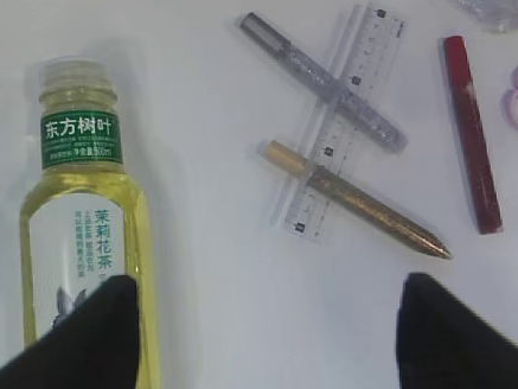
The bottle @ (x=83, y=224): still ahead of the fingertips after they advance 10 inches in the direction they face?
no
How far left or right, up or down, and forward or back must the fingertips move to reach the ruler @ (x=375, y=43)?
right 2.8 inches, then up 0.3 inches, then forward 10.9 inches
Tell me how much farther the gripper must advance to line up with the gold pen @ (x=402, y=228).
roughly 8.6 inches
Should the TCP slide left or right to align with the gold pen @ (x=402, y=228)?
right
